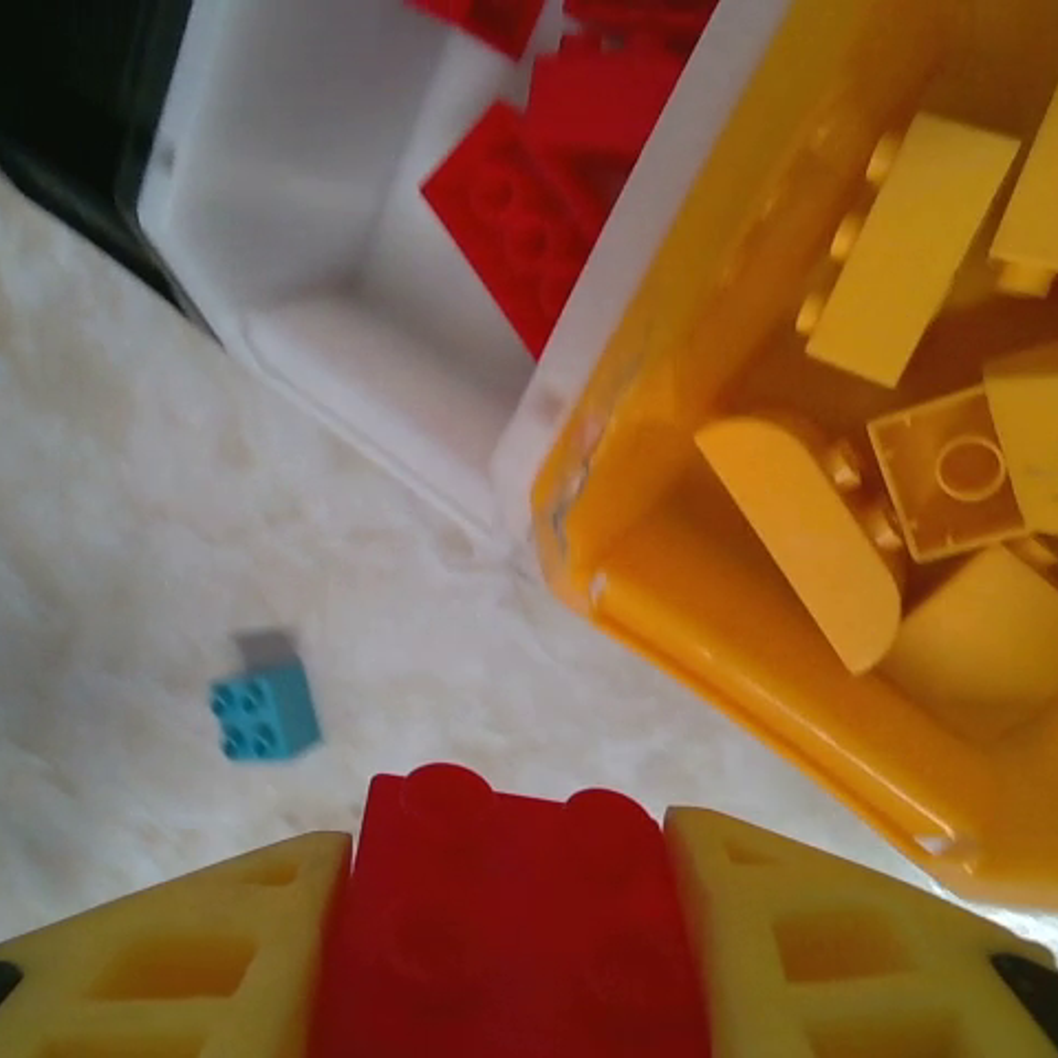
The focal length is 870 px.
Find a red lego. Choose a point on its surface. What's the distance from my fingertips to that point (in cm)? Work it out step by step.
Where the fingertips would meet: pixel (489, 866), depth ≈ 9.3 cm
Red lego: pixel (510, 926), depth ≈ 7.0 cm
Ahead = object depth − fingertip depth = 7.0 − 9.3 = -2.3 cm
Right of the fingertips ≈ 0.2 cm
Down from the fingertips ≈ -0.4 cm
Straight-line distance = √(ahead² + right² + down²) = √((-2.3)² + 0.2² + (-0.4)²) = 2.3 cm
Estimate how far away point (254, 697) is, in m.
0.307
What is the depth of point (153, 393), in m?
0.334
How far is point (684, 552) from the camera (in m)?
0.218
